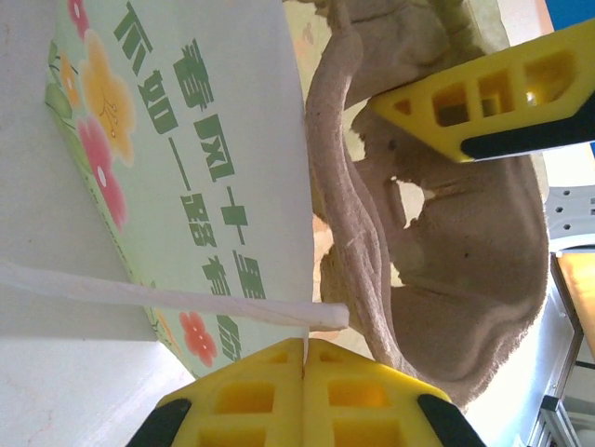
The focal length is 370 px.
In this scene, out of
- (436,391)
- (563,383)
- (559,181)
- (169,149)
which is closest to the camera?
(436,391)

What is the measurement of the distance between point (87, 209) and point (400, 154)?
9.61 inches

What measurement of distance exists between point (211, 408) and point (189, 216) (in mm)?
96

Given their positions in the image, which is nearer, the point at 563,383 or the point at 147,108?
the point at 147,108

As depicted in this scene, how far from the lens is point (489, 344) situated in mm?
117

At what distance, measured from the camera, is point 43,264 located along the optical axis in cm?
26.2

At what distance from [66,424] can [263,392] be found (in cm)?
27.5

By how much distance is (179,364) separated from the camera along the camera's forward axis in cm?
31.3

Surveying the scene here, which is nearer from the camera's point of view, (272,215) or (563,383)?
(272,215)

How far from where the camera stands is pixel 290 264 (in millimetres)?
100

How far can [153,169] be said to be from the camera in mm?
160

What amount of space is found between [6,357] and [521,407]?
2.489 ft

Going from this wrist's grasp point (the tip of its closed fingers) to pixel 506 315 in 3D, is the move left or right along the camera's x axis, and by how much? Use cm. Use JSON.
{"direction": "right", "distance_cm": 6.9}

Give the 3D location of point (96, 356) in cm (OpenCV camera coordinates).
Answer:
(-15.4, 10.2, 27.7)

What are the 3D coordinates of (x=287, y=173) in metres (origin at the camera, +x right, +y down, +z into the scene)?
(-0.003, -0.012, 0.089)

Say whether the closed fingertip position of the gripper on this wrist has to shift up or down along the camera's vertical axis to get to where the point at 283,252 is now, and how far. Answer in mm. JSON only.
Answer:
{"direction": "up", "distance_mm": 27}

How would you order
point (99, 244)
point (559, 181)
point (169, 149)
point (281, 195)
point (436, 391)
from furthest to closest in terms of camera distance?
point (559, 181) > point (99, 244) > point (169, 149) > point (281, 195) > point (436, 391)

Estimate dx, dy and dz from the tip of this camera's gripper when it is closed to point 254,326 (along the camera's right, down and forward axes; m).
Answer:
(-0.016, 0.000, 0.031)

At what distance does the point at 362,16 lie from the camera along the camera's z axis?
3.63 inches

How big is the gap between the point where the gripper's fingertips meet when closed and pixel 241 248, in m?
0.042

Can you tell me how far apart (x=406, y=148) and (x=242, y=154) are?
0.076 metres

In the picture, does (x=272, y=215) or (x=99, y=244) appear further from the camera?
(x=99, y=244)

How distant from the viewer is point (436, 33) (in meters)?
0.101

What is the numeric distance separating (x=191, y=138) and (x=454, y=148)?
81 millimetres

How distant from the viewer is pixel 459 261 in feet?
0.474

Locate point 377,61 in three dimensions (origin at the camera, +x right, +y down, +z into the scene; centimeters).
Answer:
(2.1, -4.3, 9.7)

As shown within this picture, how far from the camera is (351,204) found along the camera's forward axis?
84 millimetres
